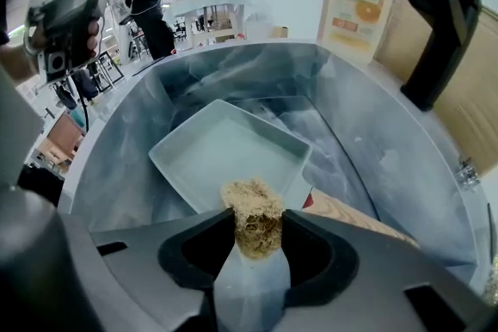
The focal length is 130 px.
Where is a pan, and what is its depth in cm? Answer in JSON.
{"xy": [224, 151], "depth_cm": 21.2}
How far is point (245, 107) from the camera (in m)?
0.289
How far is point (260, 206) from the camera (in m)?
0.090
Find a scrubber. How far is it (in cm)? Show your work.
Location: (255, 215)
Endpoints: (235, 223), (283, 207)
Apparent size = sqrt((283 - 235)**2 + (223 - 207)**2) = 51 px
Real size ~ 3.6 cm
Depth = focal length * real size / apparent size = 130 * 3.6 / 51 = 9.2 cm
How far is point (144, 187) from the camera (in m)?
0.147
